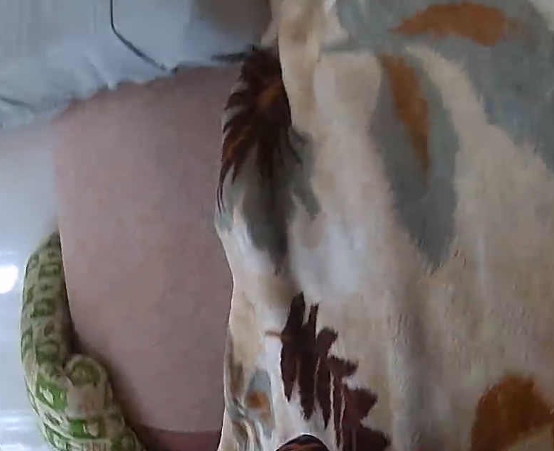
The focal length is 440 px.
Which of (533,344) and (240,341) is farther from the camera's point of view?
(240,341)

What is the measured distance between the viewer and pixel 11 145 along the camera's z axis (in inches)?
23.62

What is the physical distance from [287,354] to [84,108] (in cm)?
28.8

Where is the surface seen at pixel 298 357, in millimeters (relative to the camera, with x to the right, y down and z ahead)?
(12, 71, 229)

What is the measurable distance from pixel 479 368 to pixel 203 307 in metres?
0.34

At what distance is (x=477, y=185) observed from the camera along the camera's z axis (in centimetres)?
12.7

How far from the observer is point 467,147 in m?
0.13

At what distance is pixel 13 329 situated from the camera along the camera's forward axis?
2.359ft

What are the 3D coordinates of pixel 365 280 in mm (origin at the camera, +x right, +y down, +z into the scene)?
(39, 23, 189)

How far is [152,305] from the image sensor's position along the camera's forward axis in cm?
42.9

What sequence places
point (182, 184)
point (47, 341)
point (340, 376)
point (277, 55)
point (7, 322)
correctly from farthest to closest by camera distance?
point (7, 322) > point (47, 341) > point (182, 184) > point (277, 55) > point (340, 376)

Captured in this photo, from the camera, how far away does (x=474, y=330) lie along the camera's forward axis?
126 millimetres

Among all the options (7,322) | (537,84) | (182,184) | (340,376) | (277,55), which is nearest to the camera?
(537,84)

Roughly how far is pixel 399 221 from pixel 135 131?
0.27m

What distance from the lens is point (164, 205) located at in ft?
1.27

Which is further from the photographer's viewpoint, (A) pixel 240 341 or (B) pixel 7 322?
(B) pixel 7 322

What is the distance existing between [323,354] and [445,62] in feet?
0.51

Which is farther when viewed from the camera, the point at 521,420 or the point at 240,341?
the point at 240,341

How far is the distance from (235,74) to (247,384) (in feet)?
0.83

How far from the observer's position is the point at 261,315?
250mm

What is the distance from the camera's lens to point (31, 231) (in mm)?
665

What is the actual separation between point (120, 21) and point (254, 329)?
22.9 centimetres

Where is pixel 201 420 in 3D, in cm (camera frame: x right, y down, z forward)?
(-9.1, 23.9, 49.4)
